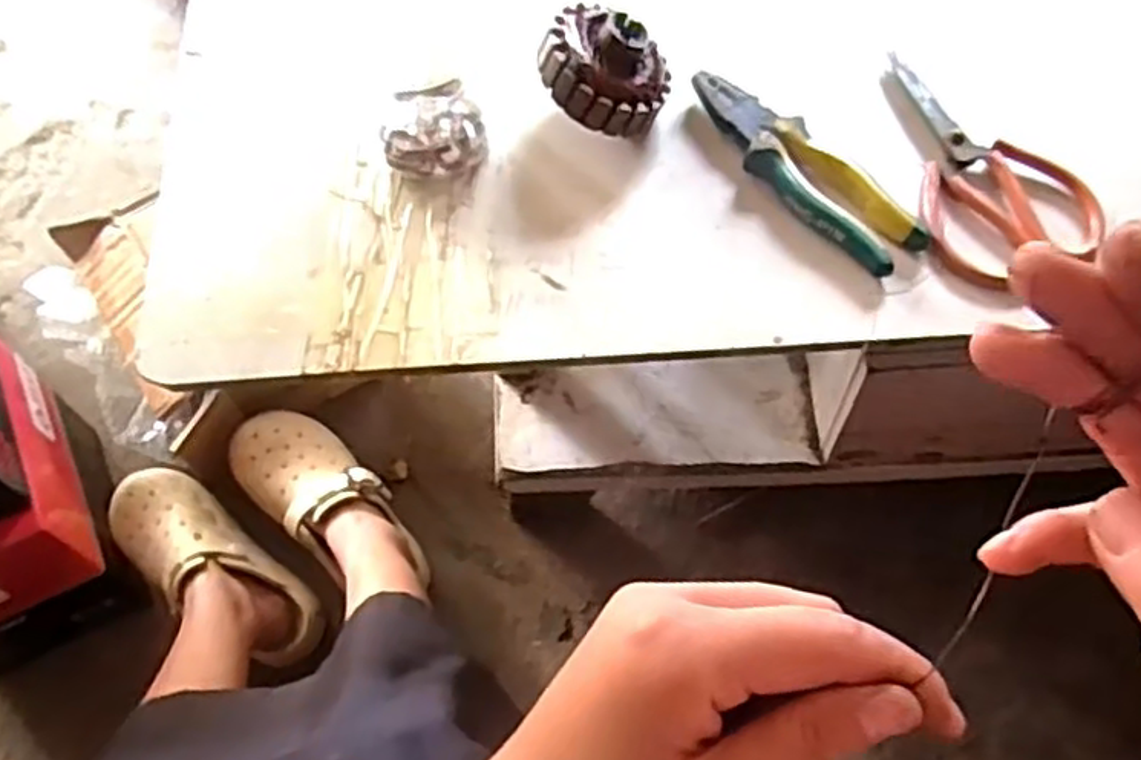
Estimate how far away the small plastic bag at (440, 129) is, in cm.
63.4
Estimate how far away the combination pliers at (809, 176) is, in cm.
60.8
